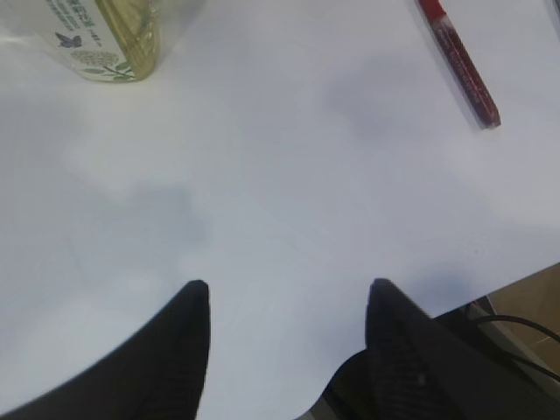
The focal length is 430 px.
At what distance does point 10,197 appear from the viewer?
30.9 centimetres

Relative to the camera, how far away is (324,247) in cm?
33.0

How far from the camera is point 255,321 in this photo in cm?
32.0

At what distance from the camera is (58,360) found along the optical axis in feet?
0.993

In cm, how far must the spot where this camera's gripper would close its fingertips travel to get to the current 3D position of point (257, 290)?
20.6

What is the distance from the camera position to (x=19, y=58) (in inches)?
12.52

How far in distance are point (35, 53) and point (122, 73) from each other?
7.5 cm

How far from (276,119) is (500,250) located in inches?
8.12

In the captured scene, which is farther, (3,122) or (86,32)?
(3,122)

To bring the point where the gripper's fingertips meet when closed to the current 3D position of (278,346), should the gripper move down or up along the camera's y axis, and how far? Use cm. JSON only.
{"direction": "down", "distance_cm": 8.0}

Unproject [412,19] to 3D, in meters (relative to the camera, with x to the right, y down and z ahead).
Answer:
(0.109, -0.144, 0.355)

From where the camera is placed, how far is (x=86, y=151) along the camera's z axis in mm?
317

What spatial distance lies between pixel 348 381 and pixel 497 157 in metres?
0.213

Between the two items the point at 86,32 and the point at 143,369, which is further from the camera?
the point at 86,32

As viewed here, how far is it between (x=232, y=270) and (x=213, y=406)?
96 mm

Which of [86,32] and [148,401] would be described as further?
[86,32]

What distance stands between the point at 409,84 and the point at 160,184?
21.2cm

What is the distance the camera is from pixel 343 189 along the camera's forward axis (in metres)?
0.336

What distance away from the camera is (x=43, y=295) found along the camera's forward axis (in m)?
0.305

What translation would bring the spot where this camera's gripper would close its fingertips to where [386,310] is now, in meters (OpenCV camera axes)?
(0.023, -0.005, -0.020)

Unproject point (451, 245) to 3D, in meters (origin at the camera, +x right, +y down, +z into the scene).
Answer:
(0.136, 0.039, 0.341)

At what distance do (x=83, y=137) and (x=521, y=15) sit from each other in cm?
36.8

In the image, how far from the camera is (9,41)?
31.8cm

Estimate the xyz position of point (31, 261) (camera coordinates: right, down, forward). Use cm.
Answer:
(-17.6, 4.6, 30.6)

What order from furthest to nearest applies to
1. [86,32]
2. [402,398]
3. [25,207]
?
[25,207] > [86,32] > [402,398]

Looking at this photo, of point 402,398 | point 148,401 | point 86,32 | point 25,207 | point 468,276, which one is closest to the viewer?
point 148,401

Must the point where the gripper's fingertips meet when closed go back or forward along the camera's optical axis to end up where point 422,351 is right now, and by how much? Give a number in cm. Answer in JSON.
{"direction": "back", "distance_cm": 3.8}
